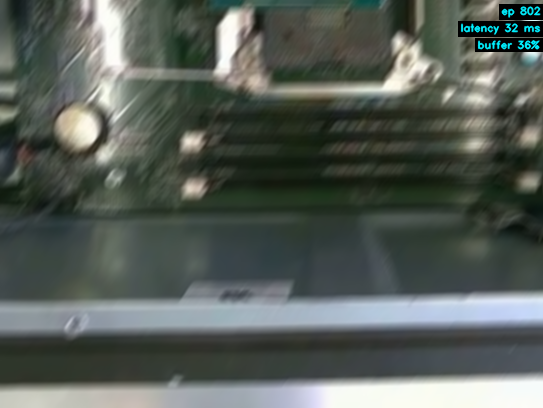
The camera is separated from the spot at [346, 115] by 11 in.
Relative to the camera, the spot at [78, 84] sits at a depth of 11 in.
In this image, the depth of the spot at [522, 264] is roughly 8 in.
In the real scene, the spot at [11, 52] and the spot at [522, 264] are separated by 10 in, point to point.
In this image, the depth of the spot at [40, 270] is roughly 8 in.
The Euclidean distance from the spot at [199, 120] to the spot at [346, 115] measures 3 in.
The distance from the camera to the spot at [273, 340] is 5 in.
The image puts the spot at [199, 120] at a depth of 11 in.
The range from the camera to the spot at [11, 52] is 12 in.
